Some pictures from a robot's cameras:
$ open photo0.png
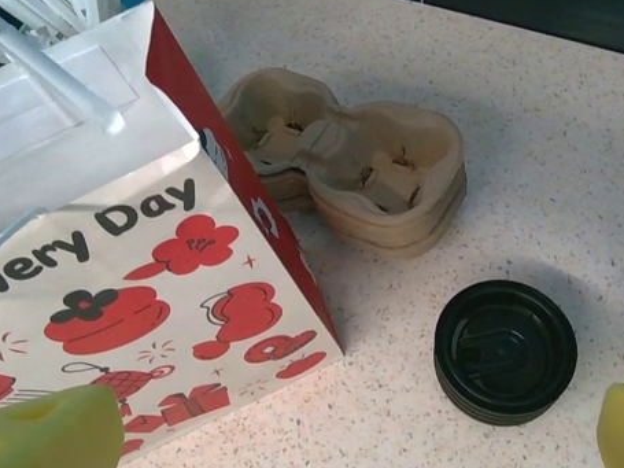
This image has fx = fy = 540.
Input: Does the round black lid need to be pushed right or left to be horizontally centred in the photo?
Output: left
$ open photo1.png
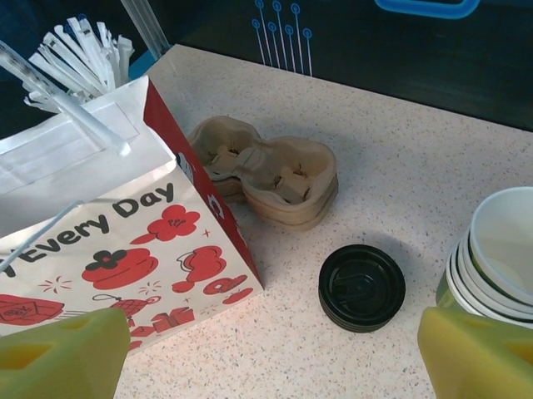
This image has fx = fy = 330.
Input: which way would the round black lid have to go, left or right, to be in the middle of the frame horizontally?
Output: left
